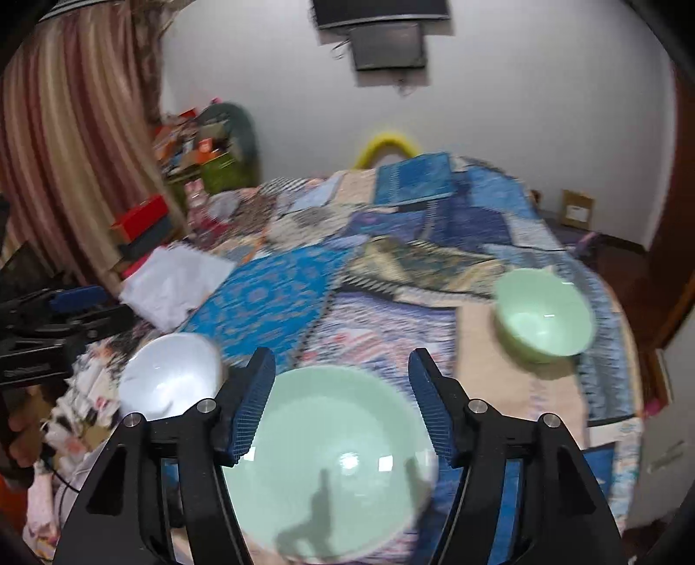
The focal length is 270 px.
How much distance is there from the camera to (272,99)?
54.15 inches

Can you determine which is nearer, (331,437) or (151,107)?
(331,437)

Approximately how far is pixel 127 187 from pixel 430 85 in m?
1.926

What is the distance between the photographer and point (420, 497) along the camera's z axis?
15.5 cm

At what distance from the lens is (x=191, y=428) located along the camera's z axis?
6.1 centimetres

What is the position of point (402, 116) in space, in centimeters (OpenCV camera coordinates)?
(35.3, -97.3, 126.7)

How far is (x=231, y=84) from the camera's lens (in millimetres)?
1336

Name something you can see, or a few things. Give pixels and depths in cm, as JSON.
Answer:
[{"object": "green plate", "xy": [326, 470], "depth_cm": 19.8}]

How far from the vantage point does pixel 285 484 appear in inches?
7.41

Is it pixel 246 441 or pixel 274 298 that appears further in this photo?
pixel 274 298

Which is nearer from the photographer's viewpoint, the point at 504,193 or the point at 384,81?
the point at 504,193

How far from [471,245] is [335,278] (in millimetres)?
286

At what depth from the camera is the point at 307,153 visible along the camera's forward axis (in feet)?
5.224

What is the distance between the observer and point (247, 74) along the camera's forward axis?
1268mm

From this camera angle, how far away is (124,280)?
2.388 feet

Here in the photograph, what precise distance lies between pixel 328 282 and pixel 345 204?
1.498 feet

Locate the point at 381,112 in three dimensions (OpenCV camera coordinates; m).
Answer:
(0.238, -1.006, 1.287)

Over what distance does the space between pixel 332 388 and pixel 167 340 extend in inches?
8.65
